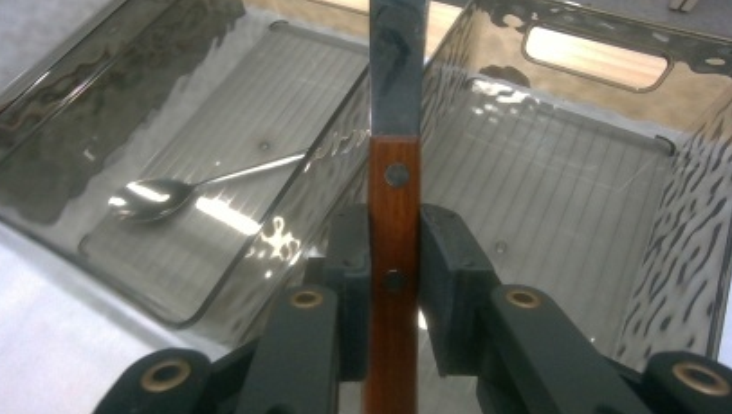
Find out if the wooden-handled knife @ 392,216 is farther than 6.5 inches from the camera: no
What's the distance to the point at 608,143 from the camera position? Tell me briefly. The camera is 10.7 inches from the point at 608,143.
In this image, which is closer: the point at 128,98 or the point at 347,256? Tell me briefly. It looks like the point at 347,256 is nearer.
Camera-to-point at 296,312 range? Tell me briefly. Maybe 2.5 inches.
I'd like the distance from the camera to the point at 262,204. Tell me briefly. Roughly 10.5 inches from the viewpoint.
